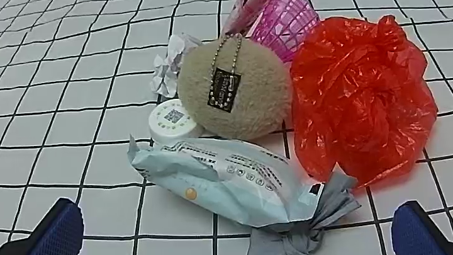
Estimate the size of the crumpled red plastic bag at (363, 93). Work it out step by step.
Real size ≈ 9.7 cm
Edges: (361, 20), (366, 187)
Apparent size = √((366 - 361)² + (187 - 20)²) = 167 px
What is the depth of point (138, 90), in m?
0.312
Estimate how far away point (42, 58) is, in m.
0.366
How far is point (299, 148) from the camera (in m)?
0.234
